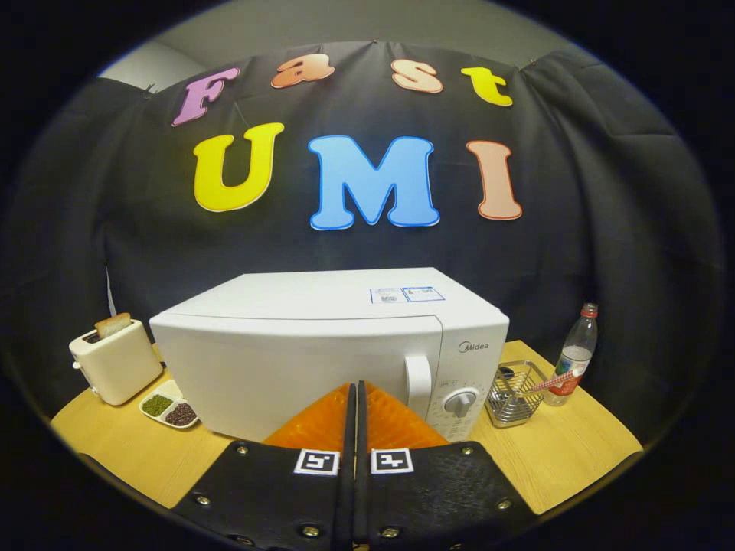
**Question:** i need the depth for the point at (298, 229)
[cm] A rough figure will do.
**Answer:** Approx. 63 cm.

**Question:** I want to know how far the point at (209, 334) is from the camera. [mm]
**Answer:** Approx. 200 mm.

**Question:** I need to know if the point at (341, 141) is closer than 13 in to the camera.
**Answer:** No.

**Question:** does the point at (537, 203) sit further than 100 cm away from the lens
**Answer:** No.

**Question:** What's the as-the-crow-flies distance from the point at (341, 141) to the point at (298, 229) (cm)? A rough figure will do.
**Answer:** Approx. 31 cm.

